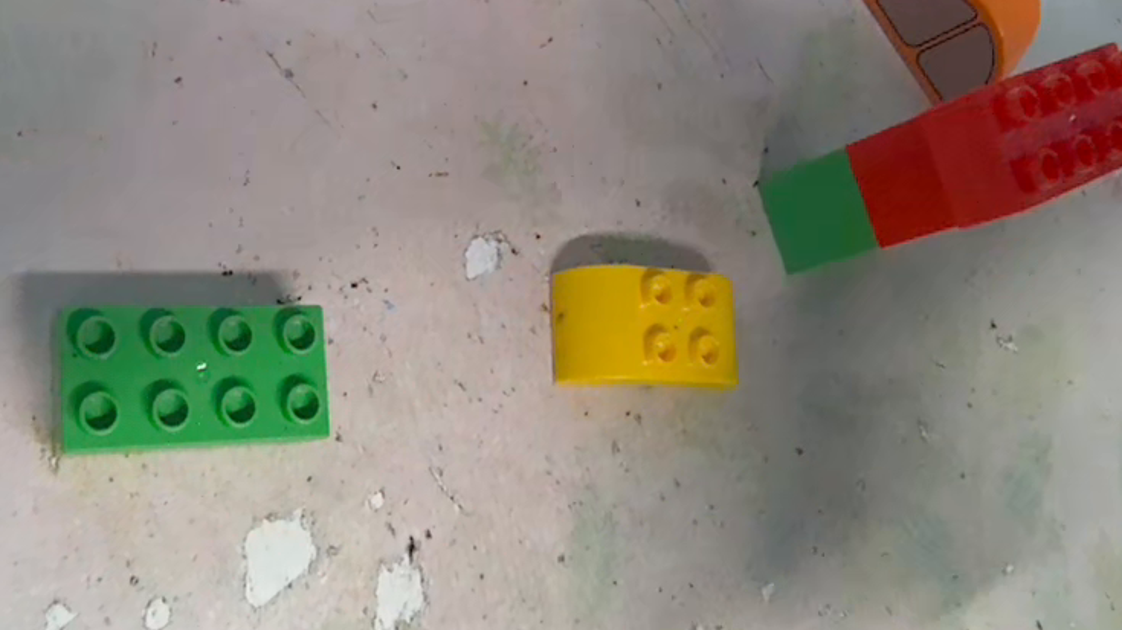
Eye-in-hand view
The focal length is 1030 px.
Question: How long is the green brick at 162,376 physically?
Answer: Maybe 0.062 metres.

